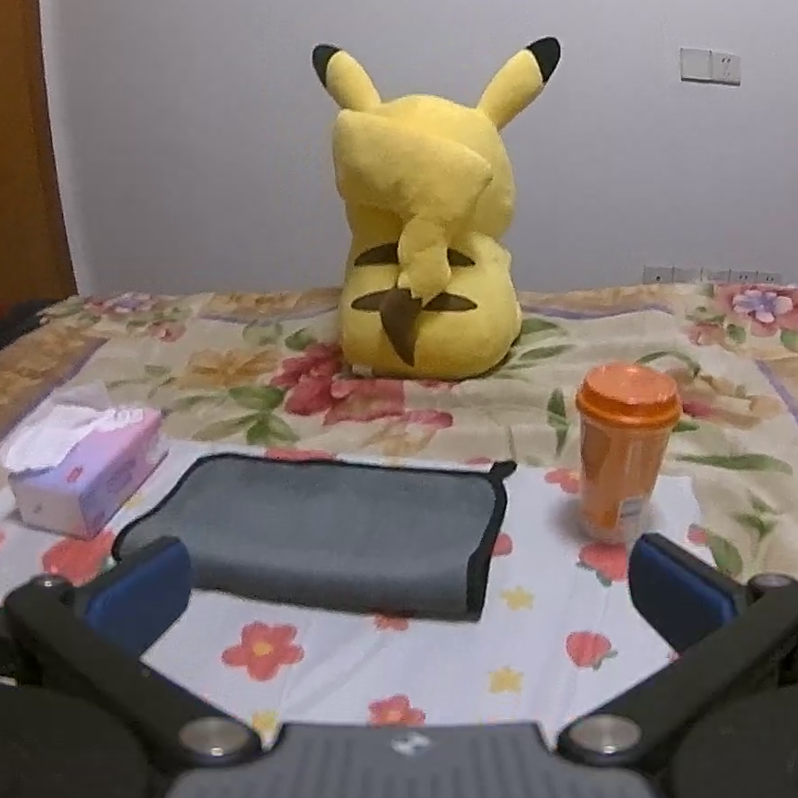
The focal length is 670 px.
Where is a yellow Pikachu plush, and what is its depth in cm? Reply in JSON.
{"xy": [422, 167], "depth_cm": 74.1}
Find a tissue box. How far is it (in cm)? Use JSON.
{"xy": [74, 499], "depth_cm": 52.4}
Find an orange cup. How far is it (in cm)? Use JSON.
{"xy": [627, 406], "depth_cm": 46.8}
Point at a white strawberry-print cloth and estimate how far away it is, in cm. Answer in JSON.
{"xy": [556, 644], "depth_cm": 43.1}
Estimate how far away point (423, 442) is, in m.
0.73
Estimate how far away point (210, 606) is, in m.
0.47
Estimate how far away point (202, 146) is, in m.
1.80
